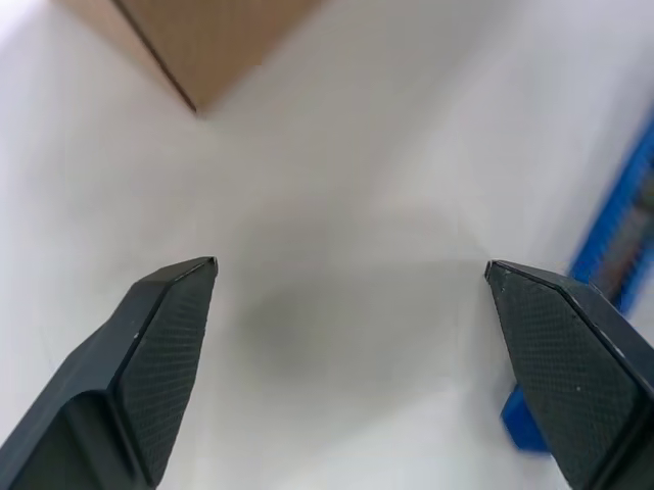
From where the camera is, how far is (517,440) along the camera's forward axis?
0.295 feet

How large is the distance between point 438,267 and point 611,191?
0.047 m

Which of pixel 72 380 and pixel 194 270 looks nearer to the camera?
pixel 72 380

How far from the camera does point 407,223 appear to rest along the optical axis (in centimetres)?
10.6

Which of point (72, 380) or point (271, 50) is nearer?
point (72, 380)

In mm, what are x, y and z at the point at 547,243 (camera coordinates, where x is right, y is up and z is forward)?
(55, 1, 100)

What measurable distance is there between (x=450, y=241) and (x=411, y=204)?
0.046ft

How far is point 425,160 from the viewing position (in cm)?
10.9

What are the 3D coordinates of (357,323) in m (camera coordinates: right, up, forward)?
(0.008, -0.019, 0.101)

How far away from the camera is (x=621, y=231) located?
95mm

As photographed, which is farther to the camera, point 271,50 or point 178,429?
point 271,50

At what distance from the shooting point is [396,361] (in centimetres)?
9.8

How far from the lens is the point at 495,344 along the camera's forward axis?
0.319 ft

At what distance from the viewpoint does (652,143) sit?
0.326 ft

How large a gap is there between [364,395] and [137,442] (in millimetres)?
52

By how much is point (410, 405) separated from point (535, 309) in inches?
1.45

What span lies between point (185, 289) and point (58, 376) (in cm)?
2.6

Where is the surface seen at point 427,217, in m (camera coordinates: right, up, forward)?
(0.026, 0.008, 0.106)

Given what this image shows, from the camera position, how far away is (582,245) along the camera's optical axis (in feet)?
0.321

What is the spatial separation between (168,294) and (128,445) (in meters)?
0.025

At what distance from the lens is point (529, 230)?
0.102 m
